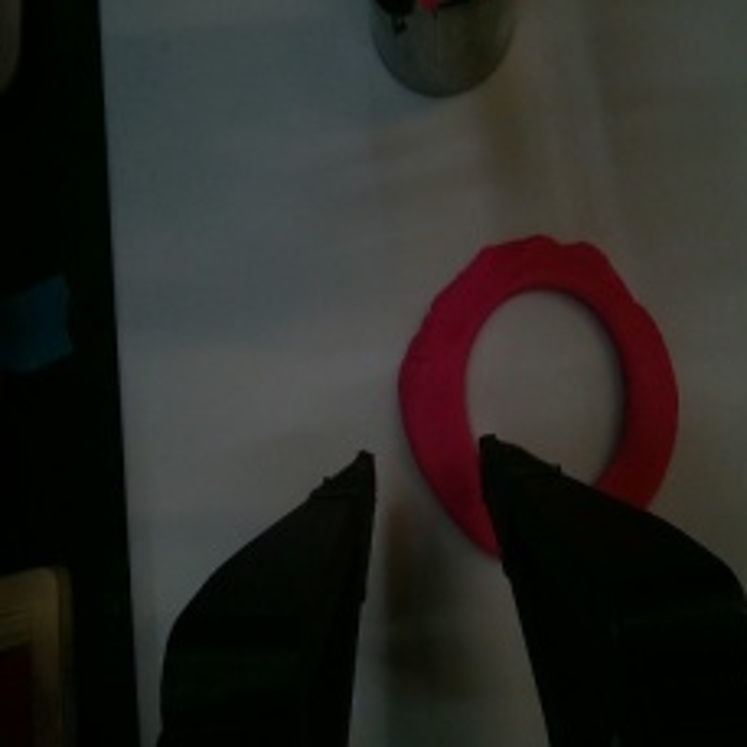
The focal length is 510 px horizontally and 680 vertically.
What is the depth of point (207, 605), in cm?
7.6
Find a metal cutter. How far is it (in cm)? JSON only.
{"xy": [451, 17], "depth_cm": 17.5}
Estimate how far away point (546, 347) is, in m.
0.185
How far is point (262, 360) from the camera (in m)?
0.188
